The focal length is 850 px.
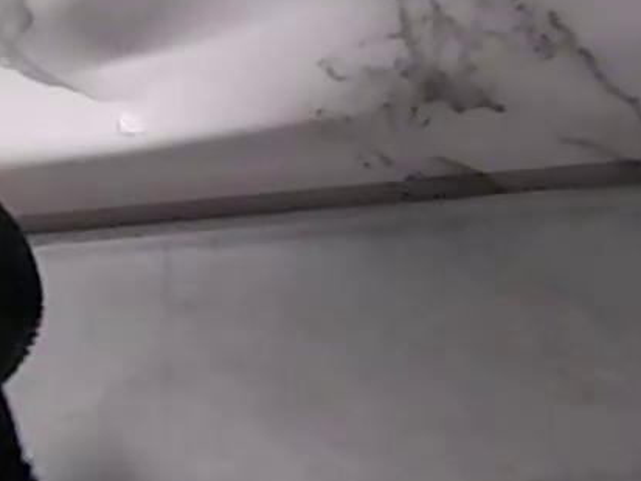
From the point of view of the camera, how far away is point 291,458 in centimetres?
11.5

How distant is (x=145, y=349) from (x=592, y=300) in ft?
0.218

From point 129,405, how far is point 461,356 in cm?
4.8

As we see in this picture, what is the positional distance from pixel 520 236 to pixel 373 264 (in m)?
0.023

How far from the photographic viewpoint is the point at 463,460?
4.53 inches

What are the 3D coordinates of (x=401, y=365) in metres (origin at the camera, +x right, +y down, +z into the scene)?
(0.011, 0.018, 0.122)

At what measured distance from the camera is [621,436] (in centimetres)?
11.7

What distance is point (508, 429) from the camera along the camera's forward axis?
11.8cm

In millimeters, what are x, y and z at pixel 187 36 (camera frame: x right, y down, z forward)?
(-20, -30, 128)

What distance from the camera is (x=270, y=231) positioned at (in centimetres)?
13.6

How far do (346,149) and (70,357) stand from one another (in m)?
0.060

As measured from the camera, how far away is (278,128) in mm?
144

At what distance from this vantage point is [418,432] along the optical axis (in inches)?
4.61

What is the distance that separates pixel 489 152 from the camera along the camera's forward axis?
0.155 metres

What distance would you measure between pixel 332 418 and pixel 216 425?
16 millimetres

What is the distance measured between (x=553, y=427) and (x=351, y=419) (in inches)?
1.07

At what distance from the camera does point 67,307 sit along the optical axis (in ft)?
0.426

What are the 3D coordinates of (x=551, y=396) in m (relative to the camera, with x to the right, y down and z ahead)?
(0.032, 0.022, 0.120)
